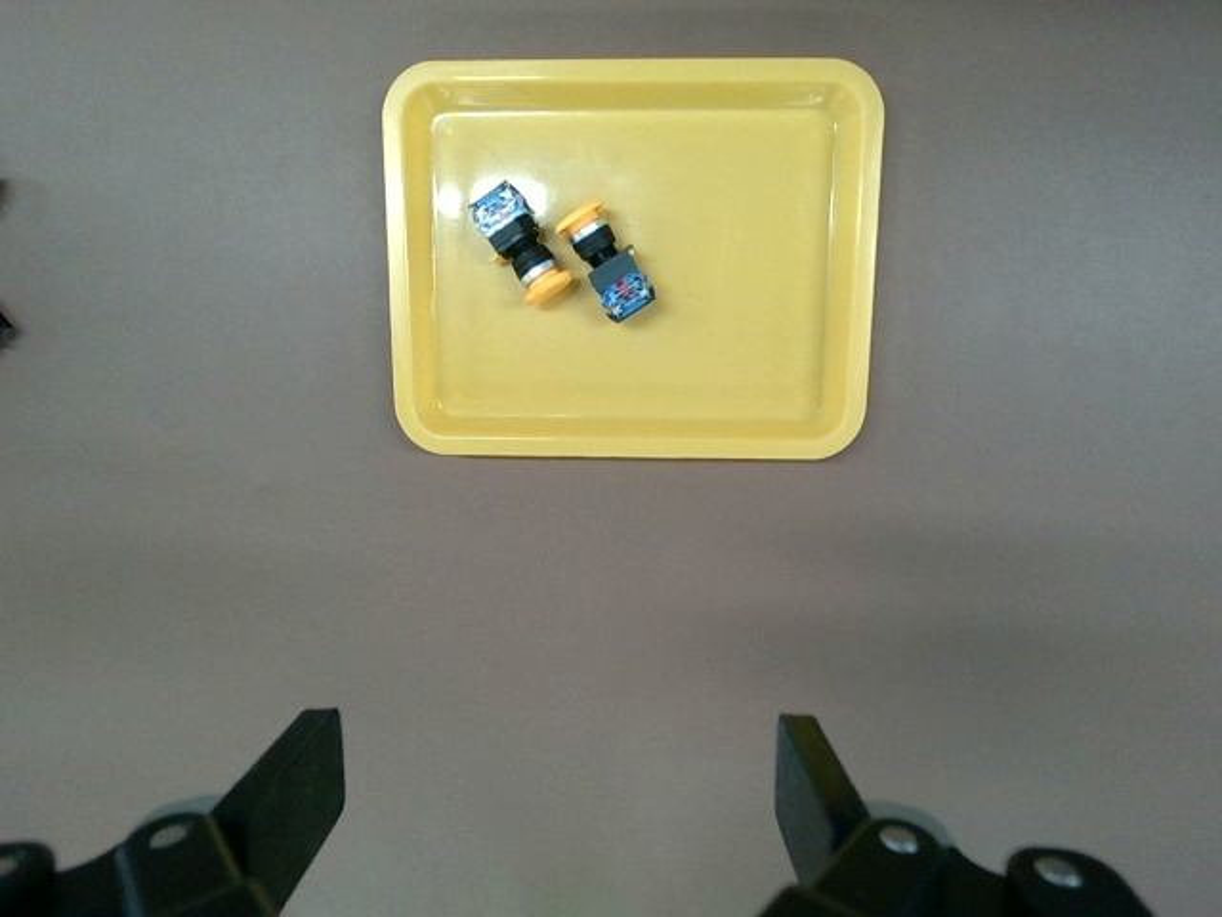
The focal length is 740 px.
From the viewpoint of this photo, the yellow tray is 0.516m away.
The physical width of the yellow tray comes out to 0.334m.
